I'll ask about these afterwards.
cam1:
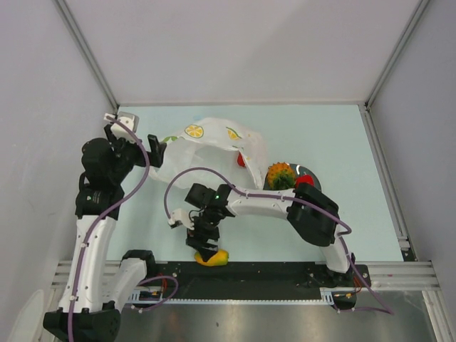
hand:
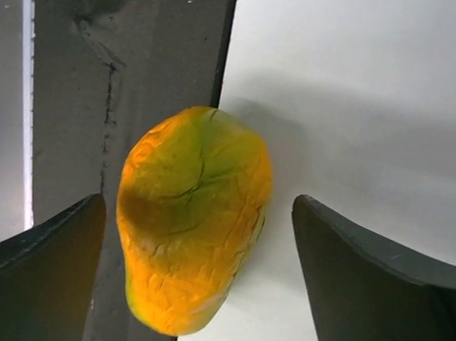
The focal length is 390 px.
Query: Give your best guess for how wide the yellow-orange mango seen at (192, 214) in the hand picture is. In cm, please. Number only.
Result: 5.7
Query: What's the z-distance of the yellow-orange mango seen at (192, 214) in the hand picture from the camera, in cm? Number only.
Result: 13.6
